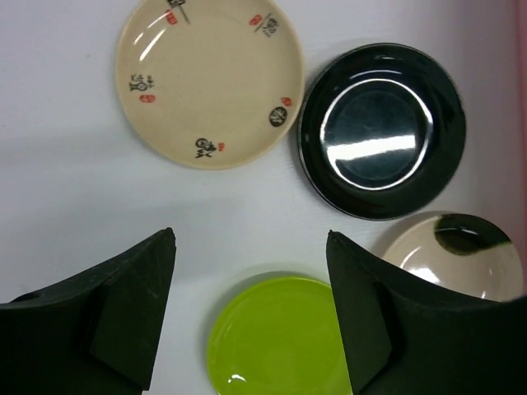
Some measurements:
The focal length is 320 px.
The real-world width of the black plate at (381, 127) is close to 15.1 centimetres.
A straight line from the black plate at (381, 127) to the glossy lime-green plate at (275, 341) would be 22.3 centimetres long.
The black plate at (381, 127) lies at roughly 28.8 centimetres from the camera.
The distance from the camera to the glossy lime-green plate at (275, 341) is 30.6 centimetres.
